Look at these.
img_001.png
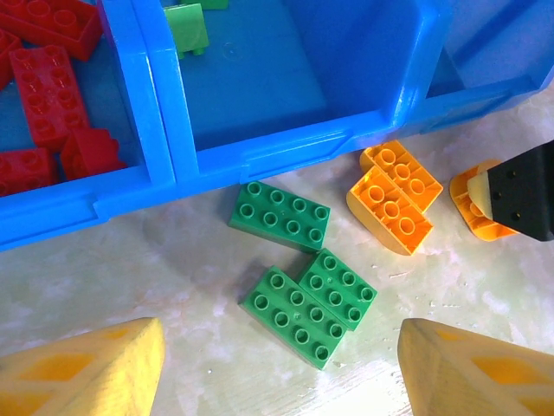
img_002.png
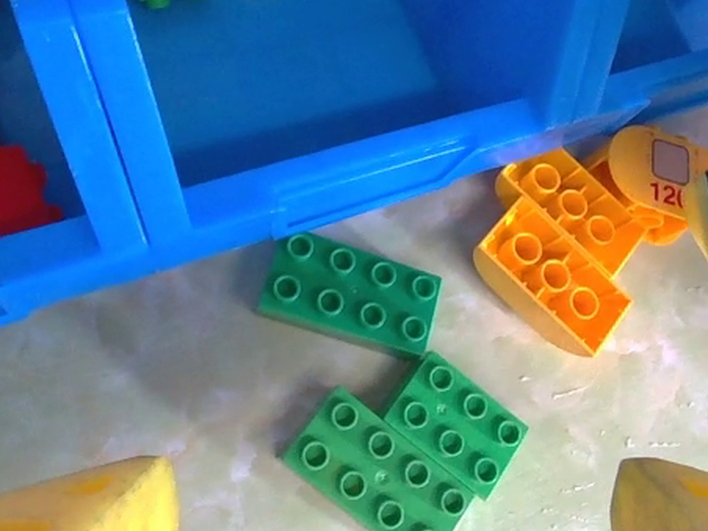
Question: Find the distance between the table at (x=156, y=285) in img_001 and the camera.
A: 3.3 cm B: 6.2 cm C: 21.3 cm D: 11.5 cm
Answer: C

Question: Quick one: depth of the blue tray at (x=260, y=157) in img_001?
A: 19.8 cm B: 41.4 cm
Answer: A

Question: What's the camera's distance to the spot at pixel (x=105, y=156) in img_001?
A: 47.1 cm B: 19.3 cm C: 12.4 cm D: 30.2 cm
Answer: B

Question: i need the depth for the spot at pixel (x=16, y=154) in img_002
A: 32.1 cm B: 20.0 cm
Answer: B

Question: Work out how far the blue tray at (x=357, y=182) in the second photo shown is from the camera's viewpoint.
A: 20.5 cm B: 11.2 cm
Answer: A

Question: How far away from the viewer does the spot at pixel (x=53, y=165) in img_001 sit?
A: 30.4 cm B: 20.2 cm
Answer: B

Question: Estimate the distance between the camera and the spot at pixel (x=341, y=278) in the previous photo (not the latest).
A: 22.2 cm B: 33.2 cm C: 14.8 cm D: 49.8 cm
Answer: A

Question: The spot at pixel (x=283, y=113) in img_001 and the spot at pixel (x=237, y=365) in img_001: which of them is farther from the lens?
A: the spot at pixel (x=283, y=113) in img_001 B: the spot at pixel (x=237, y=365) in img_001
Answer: A

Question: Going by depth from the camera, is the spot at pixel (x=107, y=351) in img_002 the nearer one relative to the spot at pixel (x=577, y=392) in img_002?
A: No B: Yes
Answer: B

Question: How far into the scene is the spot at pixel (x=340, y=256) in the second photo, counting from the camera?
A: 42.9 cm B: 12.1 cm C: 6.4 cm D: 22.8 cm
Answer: D

